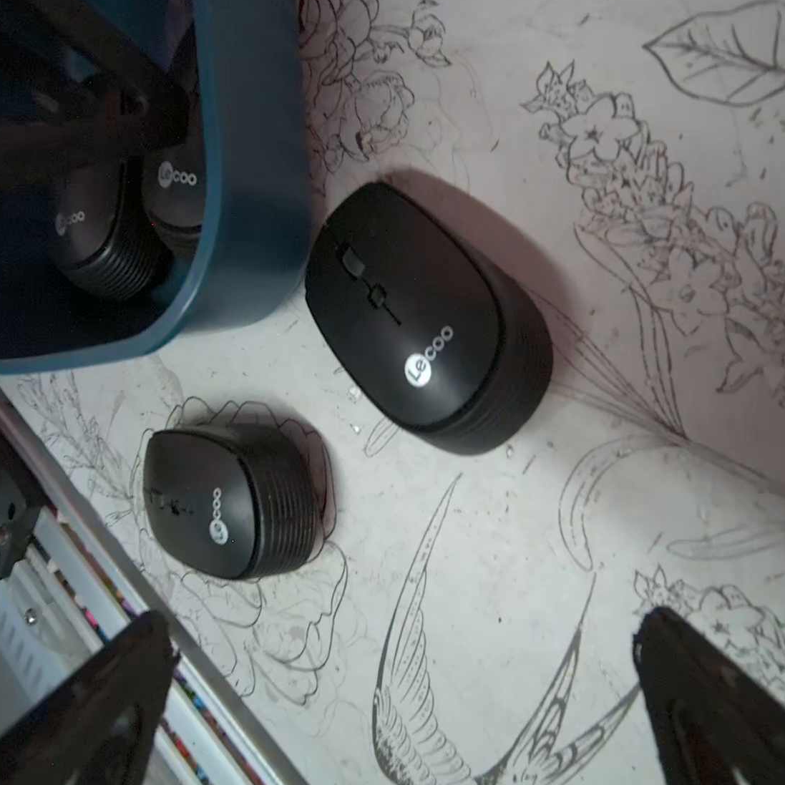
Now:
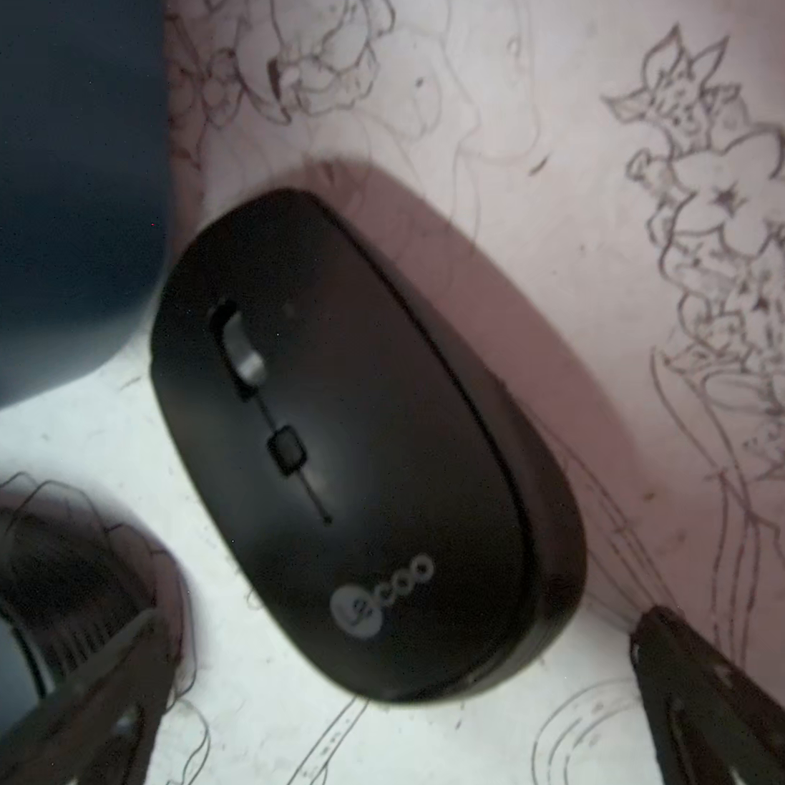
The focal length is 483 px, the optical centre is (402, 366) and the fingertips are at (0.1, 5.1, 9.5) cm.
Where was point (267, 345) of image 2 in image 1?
[365, 256]
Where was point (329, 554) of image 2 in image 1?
[401, 341]
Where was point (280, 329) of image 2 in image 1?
[369, 243]
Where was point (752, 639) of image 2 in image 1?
[677, 391]
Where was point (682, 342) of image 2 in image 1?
[588, 215]
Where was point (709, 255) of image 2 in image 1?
[591, 165]
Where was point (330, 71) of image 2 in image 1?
[386, 130]
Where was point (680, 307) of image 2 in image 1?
[583, 197]
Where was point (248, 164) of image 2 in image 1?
[348, 185]
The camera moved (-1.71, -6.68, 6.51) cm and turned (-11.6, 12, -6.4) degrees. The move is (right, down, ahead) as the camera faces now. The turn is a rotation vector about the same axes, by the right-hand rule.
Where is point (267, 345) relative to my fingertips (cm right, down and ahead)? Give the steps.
In image 1: (365, 256)
Lens distortion: small
With the camera's turn undone = (365, 256) rotated by (11.6, -12, 6.4) degrees = (273, 130)
Disparity in y = 130 - 345 = -215 px
Pixels from centre = 130 - 366 = -236 px
Depth = (focal length · move down - pixels from centre · move ahead) / disparity = (483 · (-6.68) - (-236) · 6.51) / (-215) = (-3226.44 - (-1536.36)) / (-215) = -1690.08 / (-215) = 7.9 cm
Right of the camera = (x - centre x) · depth / focal length = (267 - 402) · 7.9 / 483 = -2.2 cm
Down from the camera = (y - centre y) · depth / focal length = (345 - 366) · 7.9 / 483 = -0.3 cm
From the fingertips = (right, down, depth) - fingertips = (-2.2, -0.3, 7.9) - (0.1, 5.1, 9.5) = (-2.3, -5.4, -1.6) cm
Would the fingertips close on that exact spot? no
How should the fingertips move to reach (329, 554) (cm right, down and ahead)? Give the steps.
In image 1: (401, 341)
Lens distortion: small
With the camera's turn undone = (401, 341) rotated by (11.6, -12, 6.4) degrees = (305, 233)
Disparity in y = 233 - 554 = -321 px
Pixels from centre = 233 - 366 = -133 px
Depth = (focal length · move down - pixels from centre · move ahead) / disparity = (483 · (-6.68) - (-133) · 6.51) / (-321) = (-3226.44 - (-865.83)) / (-321) = -2360.61 / (-321) = 7.4 cm
Right of the camera ≈ -1.1 cm
Down from the camera ≈ 2.7 cm
From the fingertips = (right, down, depth) - fingertips = (-1.1, 2.7, 7.4) - (0.1, 5.1, 9.5) = (-1.2, -2.4, -2.1) cm
Would the fingertips close on that exact spot? no
